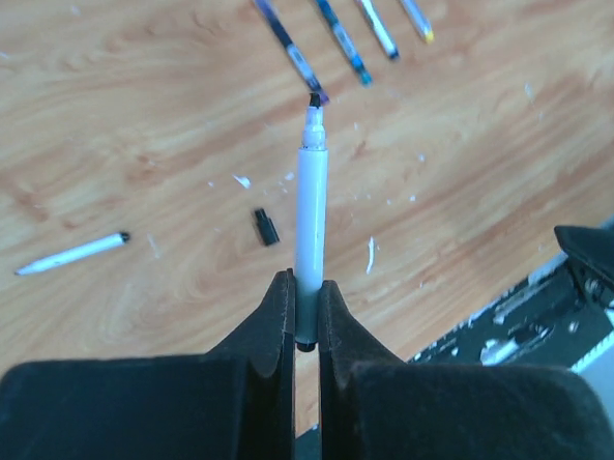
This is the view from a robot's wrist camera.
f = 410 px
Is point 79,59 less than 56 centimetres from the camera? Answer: Yes.
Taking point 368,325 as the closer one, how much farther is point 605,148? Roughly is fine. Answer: 9 centimetres.
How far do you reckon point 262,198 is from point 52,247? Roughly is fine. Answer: 17 centimetres.
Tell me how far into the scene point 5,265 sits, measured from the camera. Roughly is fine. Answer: 31 centimetres.
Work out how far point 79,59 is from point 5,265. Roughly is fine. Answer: 17 centimetres.
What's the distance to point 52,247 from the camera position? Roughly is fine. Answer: 32 centimetres.
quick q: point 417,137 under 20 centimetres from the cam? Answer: No.
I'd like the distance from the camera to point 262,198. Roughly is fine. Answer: 36 centimetres.
